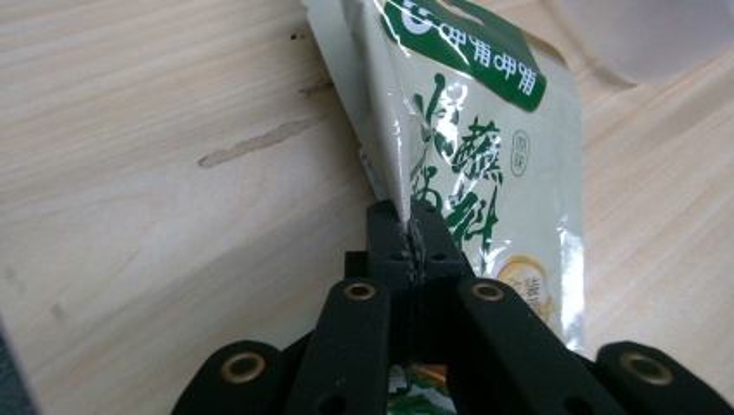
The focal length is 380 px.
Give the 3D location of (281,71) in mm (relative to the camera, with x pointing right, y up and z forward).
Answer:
(-33, 53, 145)

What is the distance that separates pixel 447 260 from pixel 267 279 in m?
0.067

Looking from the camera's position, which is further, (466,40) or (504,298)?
(466,40)

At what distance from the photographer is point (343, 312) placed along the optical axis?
0.221ft

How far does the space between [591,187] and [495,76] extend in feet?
0.246

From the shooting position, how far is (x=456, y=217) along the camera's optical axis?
0.112 metres

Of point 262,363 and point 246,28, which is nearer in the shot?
point 262,363

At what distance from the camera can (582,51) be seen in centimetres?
18.0

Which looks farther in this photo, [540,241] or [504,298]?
[540,241]

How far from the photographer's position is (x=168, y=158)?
0.128 m

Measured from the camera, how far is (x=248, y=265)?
12.3 centimetres

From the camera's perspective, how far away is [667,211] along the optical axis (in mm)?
165

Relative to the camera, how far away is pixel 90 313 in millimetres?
110

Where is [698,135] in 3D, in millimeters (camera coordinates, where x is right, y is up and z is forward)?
(161, 35, 181)

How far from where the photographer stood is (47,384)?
4.13 inches

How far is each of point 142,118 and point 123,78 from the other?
0.017 meters

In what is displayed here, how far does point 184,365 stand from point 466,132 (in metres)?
0.110
